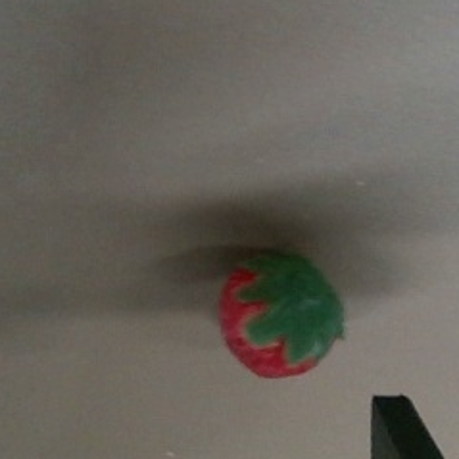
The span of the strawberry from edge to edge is 3 cm.
